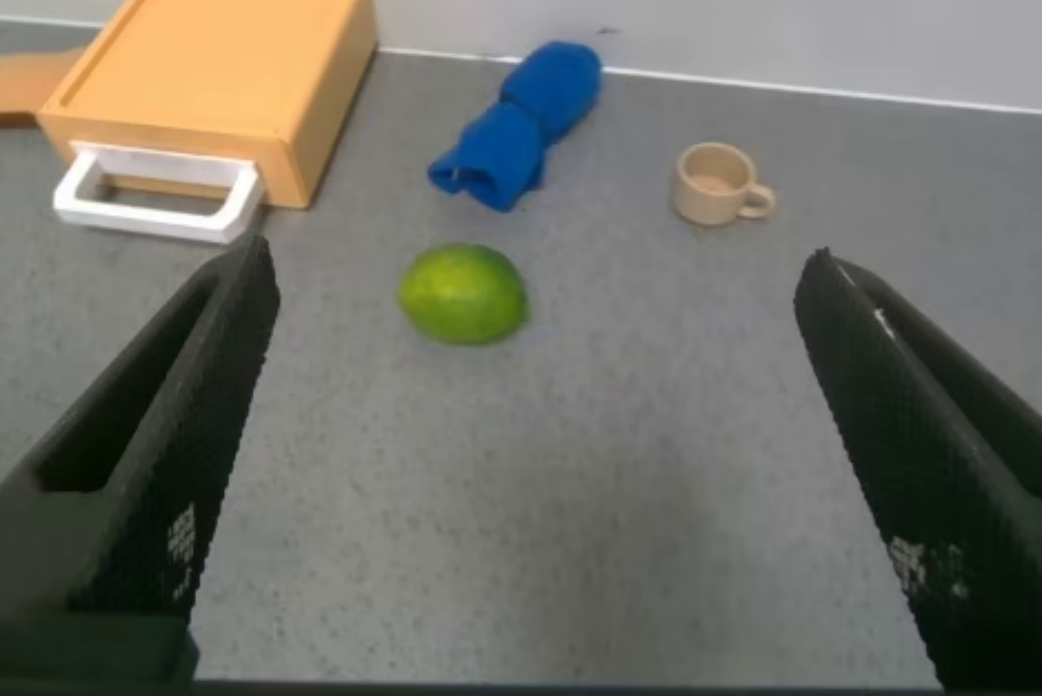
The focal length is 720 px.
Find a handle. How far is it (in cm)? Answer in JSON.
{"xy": [103, 161], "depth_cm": 54.7}
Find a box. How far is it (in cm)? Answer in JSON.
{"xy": [216, 74], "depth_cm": 55.0}
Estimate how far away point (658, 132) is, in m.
0.60
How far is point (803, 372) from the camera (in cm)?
47.5
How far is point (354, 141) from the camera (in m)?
0.61
